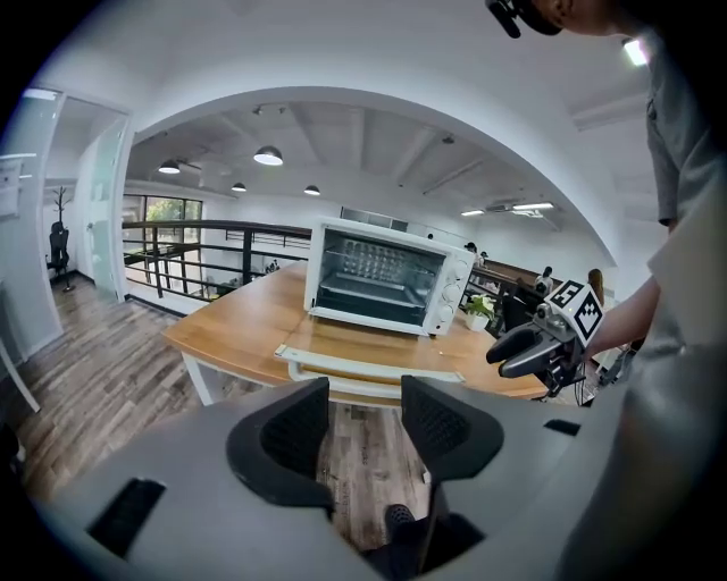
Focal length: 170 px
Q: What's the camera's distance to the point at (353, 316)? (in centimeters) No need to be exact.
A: 47
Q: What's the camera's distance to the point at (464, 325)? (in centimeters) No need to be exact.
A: 66
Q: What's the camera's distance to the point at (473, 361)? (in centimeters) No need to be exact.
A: 42
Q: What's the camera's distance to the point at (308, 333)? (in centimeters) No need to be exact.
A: 40
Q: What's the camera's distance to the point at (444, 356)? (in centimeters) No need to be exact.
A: 42
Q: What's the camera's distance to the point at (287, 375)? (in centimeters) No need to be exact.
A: 27
